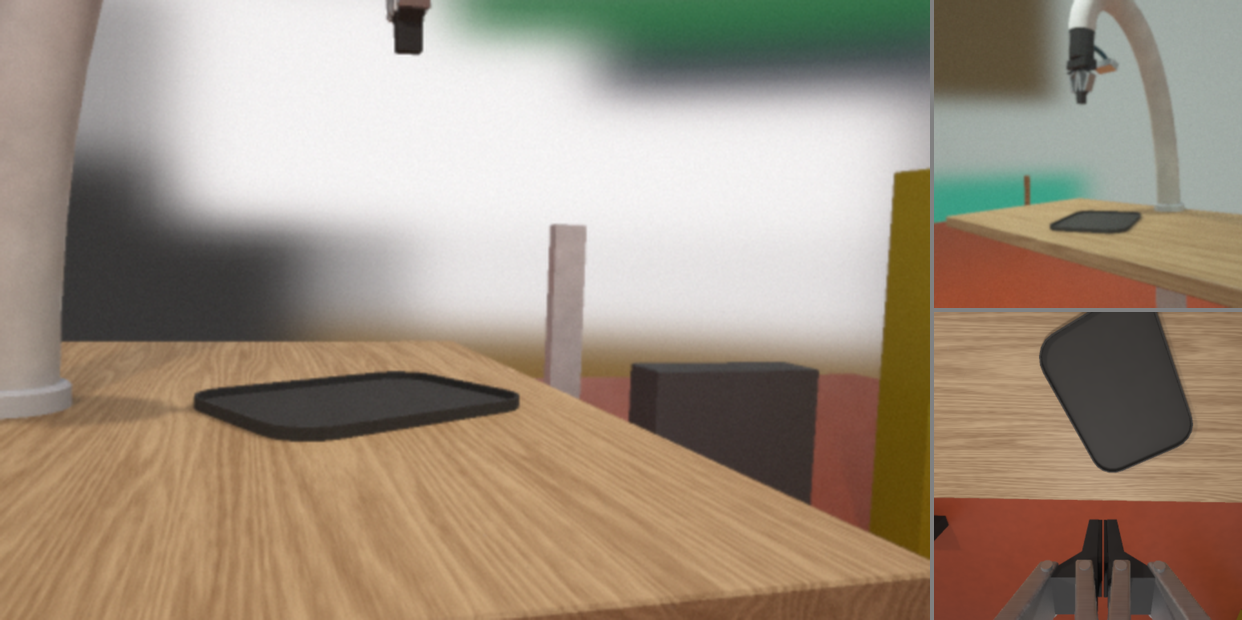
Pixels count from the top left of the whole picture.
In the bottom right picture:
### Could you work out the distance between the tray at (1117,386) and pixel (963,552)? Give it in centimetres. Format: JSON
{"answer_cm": 168.5}

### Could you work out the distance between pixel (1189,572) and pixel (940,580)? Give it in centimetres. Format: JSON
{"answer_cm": 179.0}

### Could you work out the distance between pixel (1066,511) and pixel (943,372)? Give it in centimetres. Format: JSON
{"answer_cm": 110.1}

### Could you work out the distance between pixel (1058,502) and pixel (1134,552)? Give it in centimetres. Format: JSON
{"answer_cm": 61.8}

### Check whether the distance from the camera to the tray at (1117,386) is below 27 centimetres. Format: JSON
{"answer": false}

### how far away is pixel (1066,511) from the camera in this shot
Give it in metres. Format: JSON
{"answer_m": 1.401}

